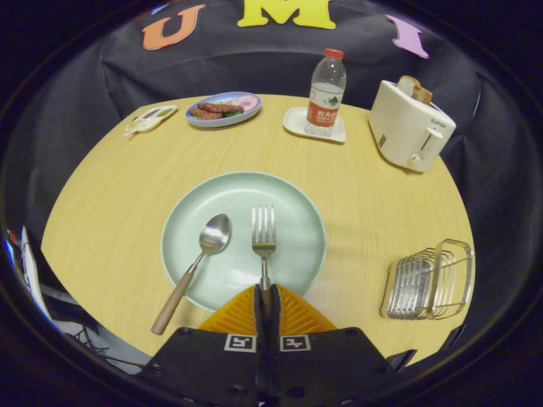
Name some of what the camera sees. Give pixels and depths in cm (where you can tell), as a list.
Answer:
- water bottle (325,93)
- spoon (197,259): 19.1 cm
- small packet (151,119): 41.1 cm
- white toaster (409,126): 22.1 cm
- metal fork (263,232)
- small white tray (293,121): 38.6 cm

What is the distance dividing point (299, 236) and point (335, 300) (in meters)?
0.105

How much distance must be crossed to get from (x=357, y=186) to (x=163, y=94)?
0.860m

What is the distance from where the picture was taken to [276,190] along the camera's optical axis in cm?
25.1

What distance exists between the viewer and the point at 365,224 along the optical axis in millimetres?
241

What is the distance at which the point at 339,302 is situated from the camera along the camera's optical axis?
177mm

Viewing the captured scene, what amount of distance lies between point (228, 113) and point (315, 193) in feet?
1.028

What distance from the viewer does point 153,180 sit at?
0.284 meters

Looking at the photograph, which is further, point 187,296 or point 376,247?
point 376,247

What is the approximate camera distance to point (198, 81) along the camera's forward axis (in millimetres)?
511

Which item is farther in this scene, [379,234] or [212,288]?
[379,234]

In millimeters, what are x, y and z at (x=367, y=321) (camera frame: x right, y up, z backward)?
(123, -170, -156)

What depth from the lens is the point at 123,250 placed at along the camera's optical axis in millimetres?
205

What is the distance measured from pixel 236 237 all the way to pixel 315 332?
17.2 centimetres

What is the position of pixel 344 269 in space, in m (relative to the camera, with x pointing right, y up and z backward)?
(0.092, -0.095, -0.202)

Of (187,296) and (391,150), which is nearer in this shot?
(187,296)

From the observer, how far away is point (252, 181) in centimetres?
25.5

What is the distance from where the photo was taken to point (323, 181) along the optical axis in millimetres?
286
